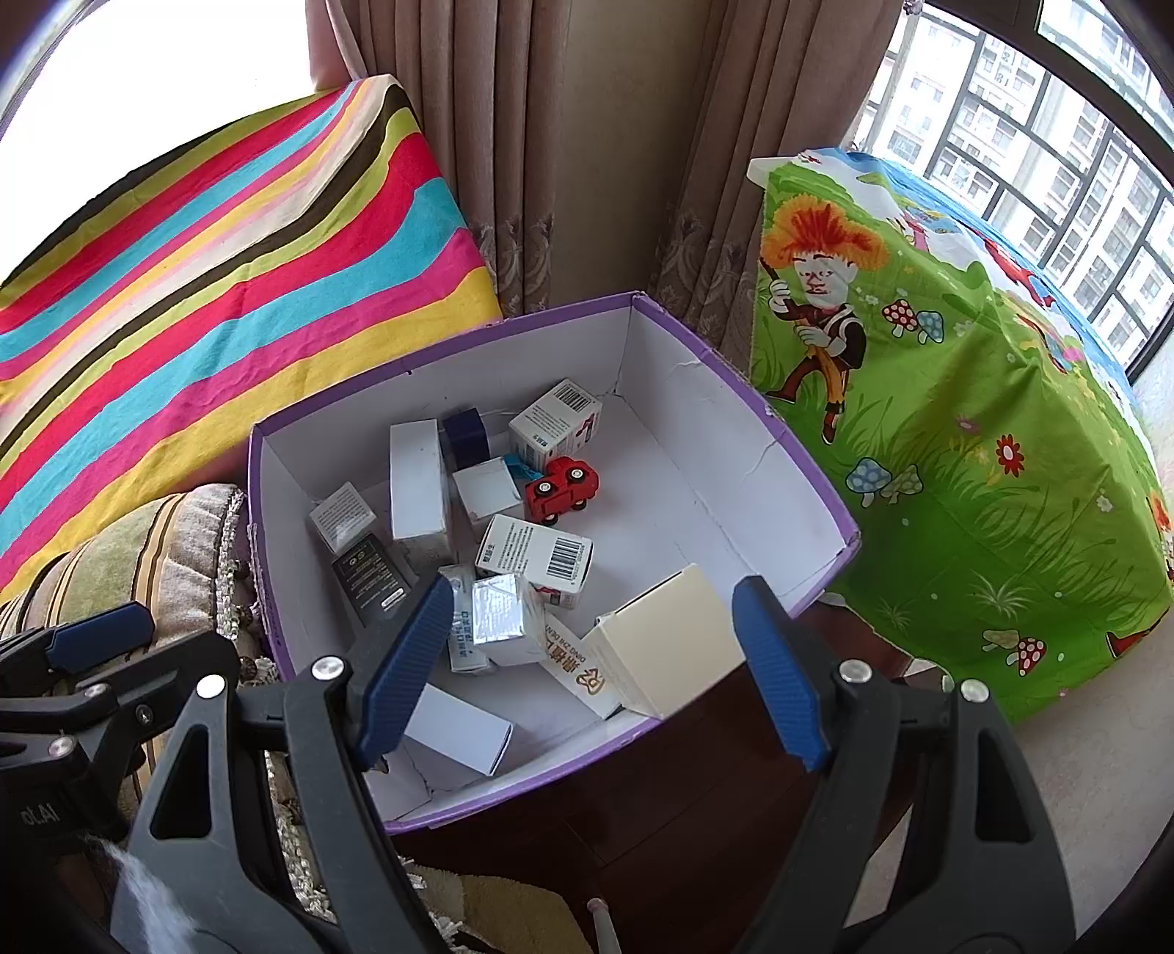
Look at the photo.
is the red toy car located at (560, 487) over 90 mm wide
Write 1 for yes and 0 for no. 0
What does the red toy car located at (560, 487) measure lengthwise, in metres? 0.055 m
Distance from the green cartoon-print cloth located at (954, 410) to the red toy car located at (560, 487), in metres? 0.360 m
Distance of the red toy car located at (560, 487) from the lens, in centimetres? 31.6 cm
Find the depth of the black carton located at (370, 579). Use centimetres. 24.4 cm
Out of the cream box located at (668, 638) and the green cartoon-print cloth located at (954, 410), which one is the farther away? the green cartoon-print cloth
